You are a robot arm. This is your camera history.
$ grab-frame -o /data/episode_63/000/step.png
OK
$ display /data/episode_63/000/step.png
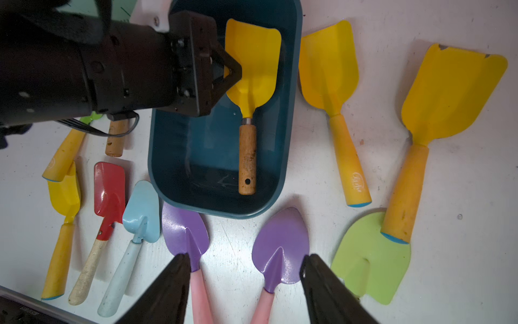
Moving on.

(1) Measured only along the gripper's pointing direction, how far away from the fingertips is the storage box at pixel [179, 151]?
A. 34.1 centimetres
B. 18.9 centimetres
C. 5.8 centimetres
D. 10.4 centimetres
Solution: B. 18.9 centimetres
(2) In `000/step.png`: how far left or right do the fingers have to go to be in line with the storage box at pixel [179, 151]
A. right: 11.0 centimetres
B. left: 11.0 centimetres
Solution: B. left: 11.0 centimetres
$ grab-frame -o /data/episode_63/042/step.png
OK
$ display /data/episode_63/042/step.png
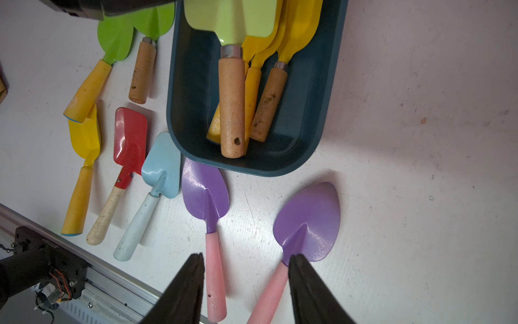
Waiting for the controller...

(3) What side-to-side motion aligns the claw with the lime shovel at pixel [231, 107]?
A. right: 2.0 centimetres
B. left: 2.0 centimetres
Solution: B. left: 2.0 centimetres
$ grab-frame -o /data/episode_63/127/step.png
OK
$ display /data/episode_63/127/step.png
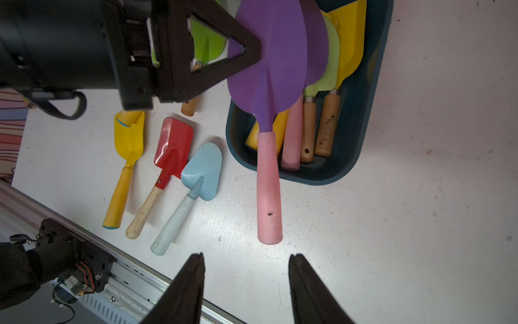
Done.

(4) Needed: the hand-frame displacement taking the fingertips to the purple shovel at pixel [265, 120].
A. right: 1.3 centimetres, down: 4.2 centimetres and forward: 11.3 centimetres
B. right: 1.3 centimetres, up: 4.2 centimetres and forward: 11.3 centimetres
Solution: B. right: 1.3 centimetres, up: 4.2 centimetres and forward: 11.3 centimetres
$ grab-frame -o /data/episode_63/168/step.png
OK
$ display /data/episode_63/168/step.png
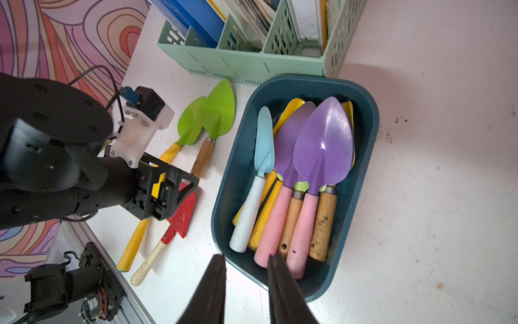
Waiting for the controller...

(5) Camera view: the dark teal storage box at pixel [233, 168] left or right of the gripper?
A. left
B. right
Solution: A. left
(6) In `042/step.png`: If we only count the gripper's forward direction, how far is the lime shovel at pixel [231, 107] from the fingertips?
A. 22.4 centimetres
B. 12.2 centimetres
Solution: B. 12.2 centimetres
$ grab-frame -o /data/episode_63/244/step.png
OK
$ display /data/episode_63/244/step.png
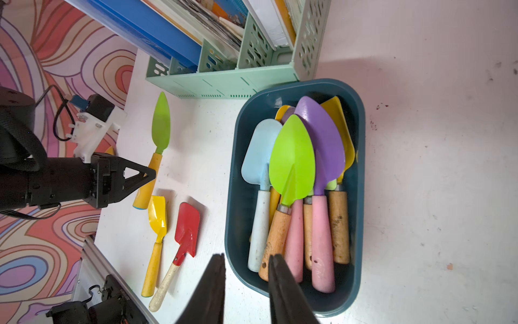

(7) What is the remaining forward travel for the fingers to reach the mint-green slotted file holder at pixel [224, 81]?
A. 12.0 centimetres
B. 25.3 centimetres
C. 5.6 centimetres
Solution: B. 25.3 centimetres
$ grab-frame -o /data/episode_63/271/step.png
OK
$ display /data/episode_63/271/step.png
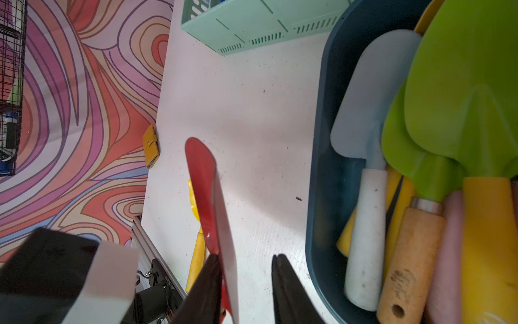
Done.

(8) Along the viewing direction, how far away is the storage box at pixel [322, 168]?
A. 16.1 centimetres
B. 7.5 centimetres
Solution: A. 16.1 centimetres
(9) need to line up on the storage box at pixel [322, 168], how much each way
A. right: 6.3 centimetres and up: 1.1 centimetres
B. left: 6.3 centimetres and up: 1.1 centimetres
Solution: A. right: 6.3 centimetres and up: 1.1 centimetres
